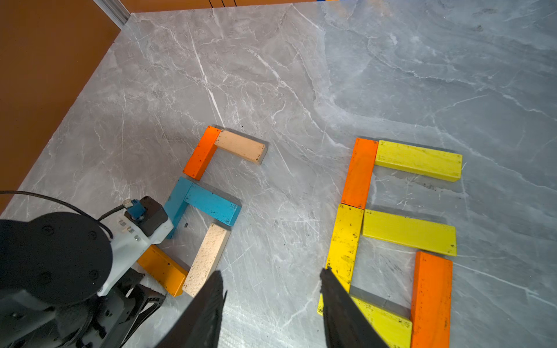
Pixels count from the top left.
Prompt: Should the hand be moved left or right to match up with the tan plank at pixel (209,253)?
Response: Left, judging by the image.

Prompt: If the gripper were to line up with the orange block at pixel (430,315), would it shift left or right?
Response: Right, I think.

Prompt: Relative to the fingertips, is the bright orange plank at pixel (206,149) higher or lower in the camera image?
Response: In the camera image, the bright orange plank at pixel (206,149) appears higher than the fingertips.

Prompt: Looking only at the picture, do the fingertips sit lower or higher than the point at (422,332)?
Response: The fingertips are higher in the picture.

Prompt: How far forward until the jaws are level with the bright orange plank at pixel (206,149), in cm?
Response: About 24.9 cm.

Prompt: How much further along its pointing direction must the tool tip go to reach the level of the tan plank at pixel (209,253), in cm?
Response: About 13.3 cm, forward only.

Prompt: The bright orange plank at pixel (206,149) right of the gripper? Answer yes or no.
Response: no

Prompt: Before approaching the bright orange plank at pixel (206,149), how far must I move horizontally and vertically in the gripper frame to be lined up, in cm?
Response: Go 11.6 cm left and 3.1 cm down.

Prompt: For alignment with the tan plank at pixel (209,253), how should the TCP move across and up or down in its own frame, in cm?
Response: It's 8.9 cm left and 13.0 cm down in the gripper's frame.

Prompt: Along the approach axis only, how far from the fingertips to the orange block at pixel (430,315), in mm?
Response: The orange block at pixel (430,315): 51 mm.

